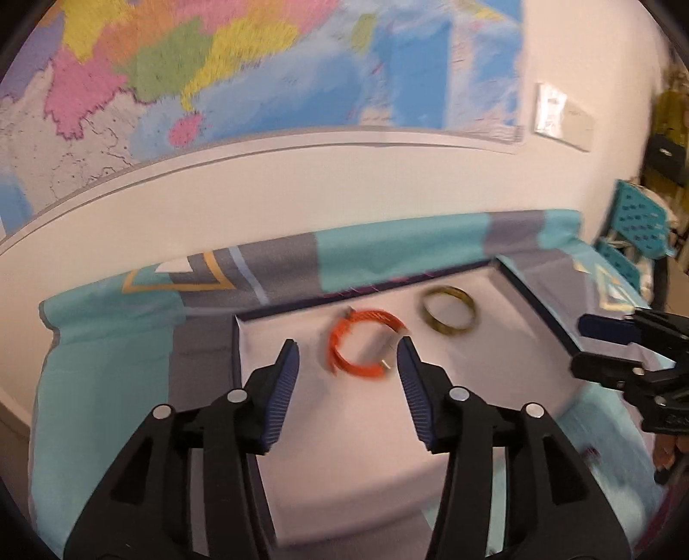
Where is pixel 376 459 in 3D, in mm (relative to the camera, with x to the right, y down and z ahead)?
(20, 118, 144)

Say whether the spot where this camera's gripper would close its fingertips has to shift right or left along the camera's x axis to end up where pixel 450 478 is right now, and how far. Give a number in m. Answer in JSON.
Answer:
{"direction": "right", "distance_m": 0.025}

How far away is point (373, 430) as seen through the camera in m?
0.160

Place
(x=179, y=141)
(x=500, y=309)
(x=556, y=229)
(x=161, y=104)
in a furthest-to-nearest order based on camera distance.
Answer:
(x=556, y=229) > (x=500, y=309) > (x=179, y=141) > (x=161, y=104)

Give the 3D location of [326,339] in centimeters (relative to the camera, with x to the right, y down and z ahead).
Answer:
(-1.6, 5.0, 21.5)

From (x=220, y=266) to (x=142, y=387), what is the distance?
14.1 centimetres

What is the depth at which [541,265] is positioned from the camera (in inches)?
11.71

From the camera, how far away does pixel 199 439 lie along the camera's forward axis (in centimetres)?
6.4

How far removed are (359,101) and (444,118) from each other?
0.320 feet

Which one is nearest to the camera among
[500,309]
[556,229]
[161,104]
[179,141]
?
[161,104]

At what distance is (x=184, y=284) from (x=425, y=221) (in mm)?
278

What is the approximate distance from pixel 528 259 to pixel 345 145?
293 mm

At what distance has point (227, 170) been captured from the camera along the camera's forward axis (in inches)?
8.21

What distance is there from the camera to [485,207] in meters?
0.324

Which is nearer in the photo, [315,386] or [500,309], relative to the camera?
[315,386]

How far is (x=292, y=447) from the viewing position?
14.9 cm

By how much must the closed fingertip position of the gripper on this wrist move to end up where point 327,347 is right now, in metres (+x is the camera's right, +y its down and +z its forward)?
(-0.015, 0.021, 0.079)

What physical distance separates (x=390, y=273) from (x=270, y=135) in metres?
0.200

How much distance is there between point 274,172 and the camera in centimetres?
22.4

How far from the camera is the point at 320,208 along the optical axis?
0.854ft

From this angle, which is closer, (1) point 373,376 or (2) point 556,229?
(1) point 373,376

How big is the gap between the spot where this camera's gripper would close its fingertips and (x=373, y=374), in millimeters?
68

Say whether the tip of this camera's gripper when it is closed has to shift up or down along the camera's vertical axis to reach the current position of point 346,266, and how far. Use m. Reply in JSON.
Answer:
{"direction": "up", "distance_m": 0.048}

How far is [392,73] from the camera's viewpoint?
7.46 inches

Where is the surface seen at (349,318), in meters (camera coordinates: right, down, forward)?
(0.003, 0.033, 0.216)

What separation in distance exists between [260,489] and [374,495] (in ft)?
0.232

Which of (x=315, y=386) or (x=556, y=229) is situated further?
(x=556, y=229)
